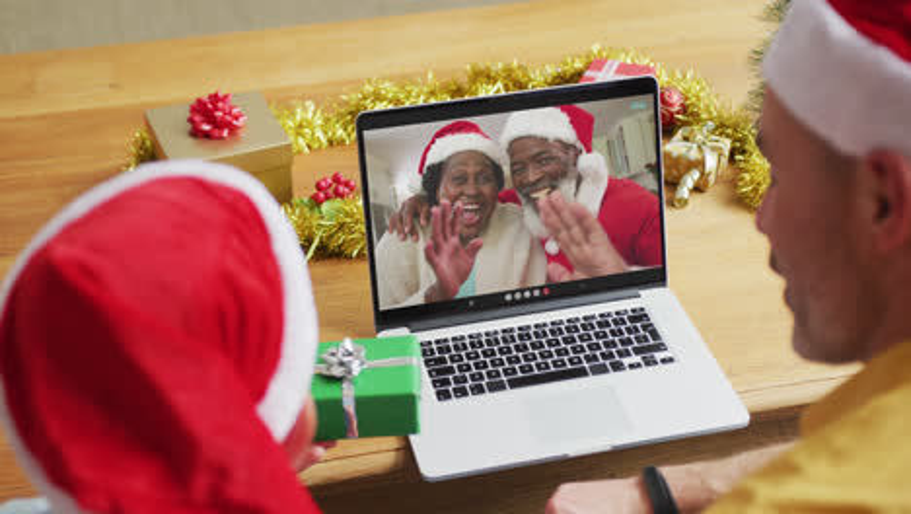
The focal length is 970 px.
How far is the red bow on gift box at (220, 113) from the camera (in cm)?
134.3
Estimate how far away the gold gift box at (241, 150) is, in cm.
134.4
